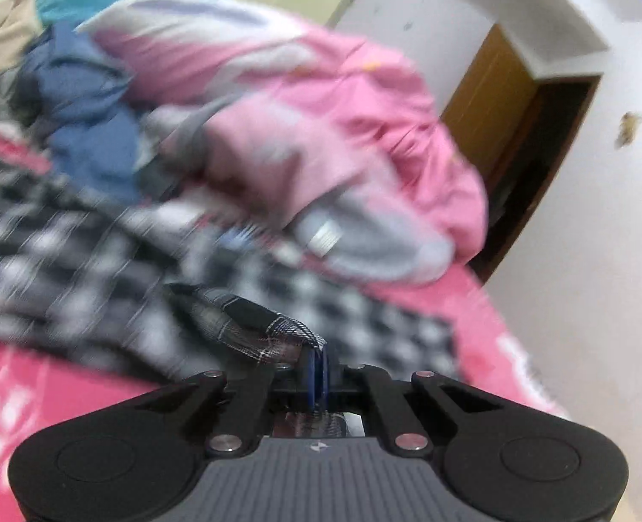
Which one's nearer, pixel column 274, row 471 or pixel column 578, row 285?
pixel column 274, row 471
Distance of pixel column 499, row 164 from the lens?
223.2 cm
Estimate the distance from the camera to pixel column 529, row 81.
184.0 cm
Roughly how far is pixel column 499, row 164 from pixel column 274, row 471 in the actual scene?
276.1 cm
Is it pixel column 528, row 254 or pixel column 290, row 296 that's farther from the camera?
pixel column 528, row 254
Can you estimate how far pixel column 290, row 296 is from pixel column 529, row 81?
271.5 cm
